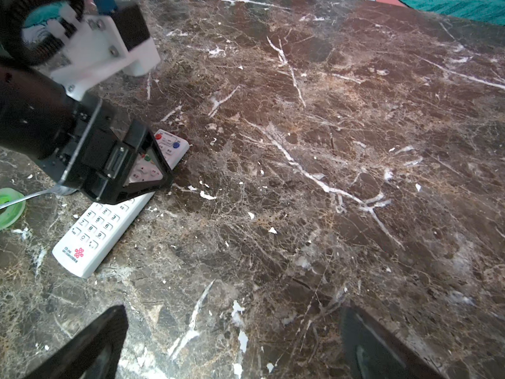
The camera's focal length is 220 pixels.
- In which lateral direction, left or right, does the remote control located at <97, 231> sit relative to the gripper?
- The remote control located at <97, 231>? left.
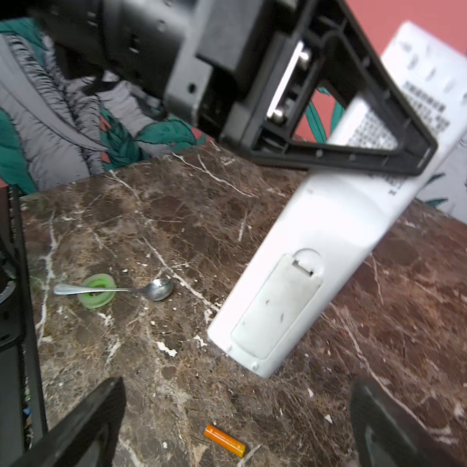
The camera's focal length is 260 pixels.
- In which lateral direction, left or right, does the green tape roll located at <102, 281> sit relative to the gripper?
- The green tape roll located at <102, 281>? left.
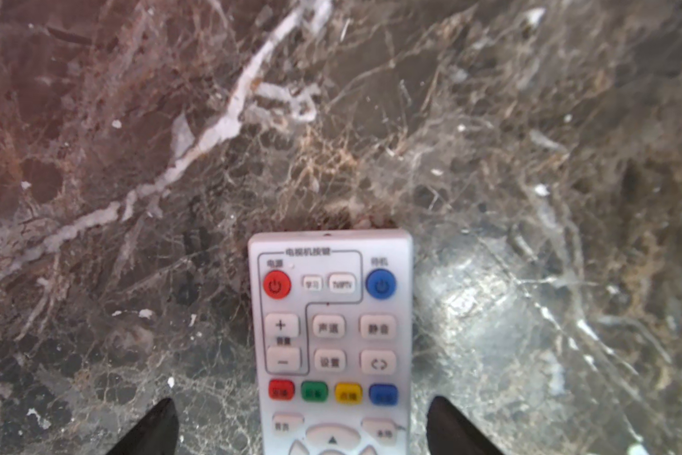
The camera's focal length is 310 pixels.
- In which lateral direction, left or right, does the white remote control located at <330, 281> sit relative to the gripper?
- The white remote control located at <330, 281>? right.
